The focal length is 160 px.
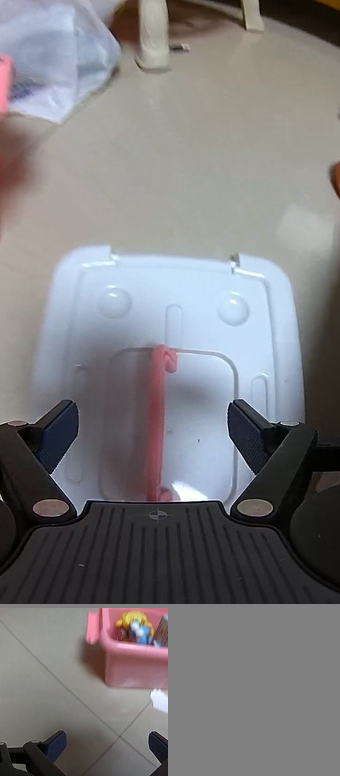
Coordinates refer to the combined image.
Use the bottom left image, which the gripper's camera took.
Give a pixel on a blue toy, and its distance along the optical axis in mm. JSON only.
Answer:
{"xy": [143, 632], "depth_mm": 252}

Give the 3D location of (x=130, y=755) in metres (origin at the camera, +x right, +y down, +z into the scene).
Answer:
(0.093, 0.130, 0.304)

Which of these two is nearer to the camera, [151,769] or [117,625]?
[151,769]

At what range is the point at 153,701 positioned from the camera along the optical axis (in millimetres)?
361

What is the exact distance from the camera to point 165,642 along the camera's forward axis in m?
0.315

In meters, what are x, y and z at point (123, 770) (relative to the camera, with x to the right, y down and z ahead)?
(0.075, 0.157, 0.289)

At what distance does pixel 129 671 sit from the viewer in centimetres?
30.8

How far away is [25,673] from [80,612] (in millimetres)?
299

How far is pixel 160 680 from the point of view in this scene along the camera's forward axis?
1.085ft

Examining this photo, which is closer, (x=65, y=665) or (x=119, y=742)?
(x=119, y=742)

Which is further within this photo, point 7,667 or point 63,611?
point 63,611

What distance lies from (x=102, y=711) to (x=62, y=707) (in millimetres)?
91

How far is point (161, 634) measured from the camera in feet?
1.059

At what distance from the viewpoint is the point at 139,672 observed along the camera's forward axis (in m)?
0.305

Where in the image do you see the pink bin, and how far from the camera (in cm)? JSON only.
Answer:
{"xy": [155, 671], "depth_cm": 29.6}

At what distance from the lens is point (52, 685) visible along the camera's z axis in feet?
1.271

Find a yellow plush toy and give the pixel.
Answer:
(130, 618)

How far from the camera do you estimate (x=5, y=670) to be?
416 mm

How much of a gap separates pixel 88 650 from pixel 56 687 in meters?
0.141

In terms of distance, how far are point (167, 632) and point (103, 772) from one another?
324 mm
